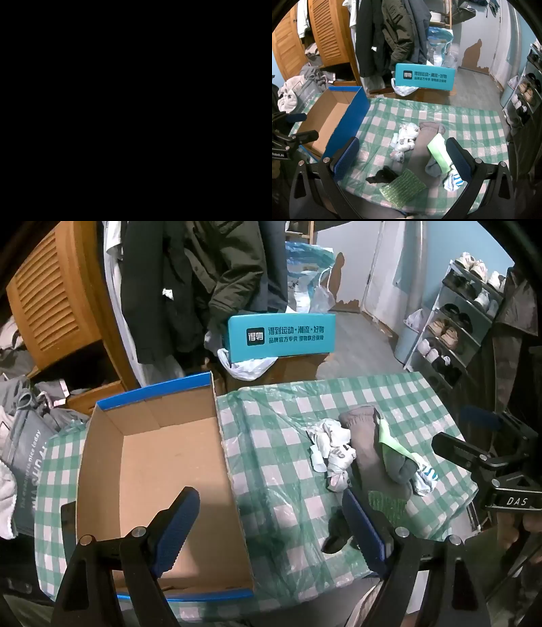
Q: Say how far the spot at pixel 370,111 is from the spot at pixel 362,32. Use inches. Format: JSON
A: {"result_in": 20.1}
Q: Say how far the spot at pixel 409,178 is from the spot at pixel 353,36. Use inches. Format: JSON
A: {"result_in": 34.2}
Q: Say how far the spot at pixel 418,116 is from the spot at pixel 383,111. Use inches. Format: JSON
A: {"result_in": 5.4}
Q: Camera-to-spot at pixel 353,36 range (inches)? Format: JSON
A: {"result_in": 22.1}
Q: What distance separates the spot at pixel 370,111 from the camera (inches)? Format: JSON
A: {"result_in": 16.6}
